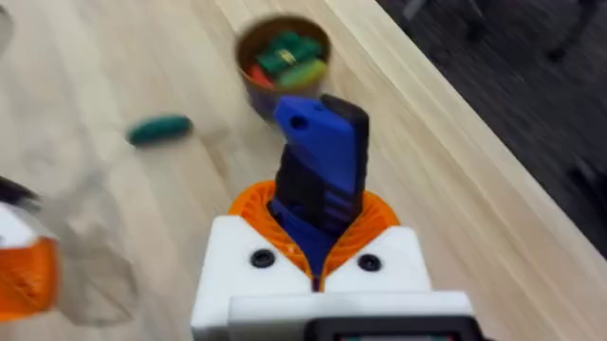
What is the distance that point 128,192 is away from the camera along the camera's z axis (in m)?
0.484

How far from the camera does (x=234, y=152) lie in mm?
518

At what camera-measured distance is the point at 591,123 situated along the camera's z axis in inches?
65.49

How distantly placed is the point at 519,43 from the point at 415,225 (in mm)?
1846

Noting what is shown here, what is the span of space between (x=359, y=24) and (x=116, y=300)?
0.582 metres

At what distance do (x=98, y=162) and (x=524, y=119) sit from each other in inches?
70.51

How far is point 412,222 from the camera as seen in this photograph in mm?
488

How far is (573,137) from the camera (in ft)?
5.341

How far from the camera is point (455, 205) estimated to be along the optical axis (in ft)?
1.647

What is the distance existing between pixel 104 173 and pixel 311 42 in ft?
1.159

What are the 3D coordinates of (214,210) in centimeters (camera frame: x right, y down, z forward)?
(-12.8, 6.3, 47.9)

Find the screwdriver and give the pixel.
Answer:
(321, 151)

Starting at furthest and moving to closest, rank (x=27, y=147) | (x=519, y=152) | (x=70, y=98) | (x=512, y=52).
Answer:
(x=512, y=52), (x=519, y=152), (x=70, y=98), (x=27, y=147)

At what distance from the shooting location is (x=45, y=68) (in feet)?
1.856

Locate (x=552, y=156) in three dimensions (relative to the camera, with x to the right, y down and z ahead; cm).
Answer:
(111.9, -3.9, 158.6)

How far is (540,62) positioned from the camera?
5.946 ft

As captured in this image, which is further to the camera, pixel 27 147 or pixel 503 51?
pixel 503 51

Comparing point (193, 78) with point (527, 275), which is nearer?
point (527, 275)
